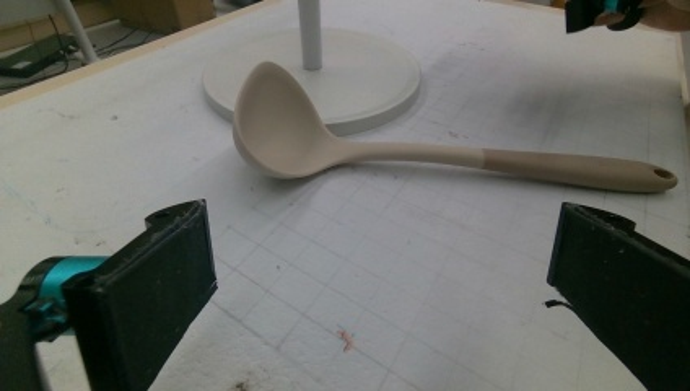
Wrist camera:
**Question:** Pixel <275, 225> or the spoon @ <391, 150>: which one is farther away from the camera? Tell me briefly.
**Answer:** Comparing pixel <275, 225> with the spoon @ <391, 150>, the object at greater depth is the spoon @ <391, 150>.

**Question:** Nearer to camera: pixel <637, 44>, or pixel <127, 328>? Tell me briefly.
**Answer:** Of pixel <637, 44> and pixel <127, 328>, the lower depth value goes to pixel <127, 328>.

**Question:** The spoon @ <391, 150> to pixel <275, 225>, how far, in millimetres? Tell me briefly.
**Answer:** The distance from the spoon @ <391, 150> to pixel <275, 225> is 99 mm.

**Question:** distance pixel <637, 44> and pixel <353, 222>
(Unit: millimetres) Tell me briefly.
**Answer:** The segment joining pixel <637, 44> and pixel <353, 222> has a length of 480 mm.

**Question:** For pixel <518, 354> and pixel <353, 222>, which is farther from the camera? Tell me briefly.
**Answer:** Given pixel <518, 354> and pixel <353, 222>, the farther one from the lens is pixel <353, 222>.

**Question:** i need the depth for pixel <376, 116>
(Unit: millimetres) Tell me briefly.
**Answer:** In camera coordinates, pixel <376, 116> has a depth of 288 mm.

**Question:** Q: distance between pixel <235, 219> and pixel <376, 116>, in millimetres? Tell me briefly.
**Answer:** Pixel <235, 219> and pixel <376, 116> sit about 143 mm from each other.

**Question:** What's the distance from my viewpoint to pixel <235, 219>, in millimetres? Tell me briefly.
**Answer:** The distance between the lens and pixel <235, 219> is 214 mm.

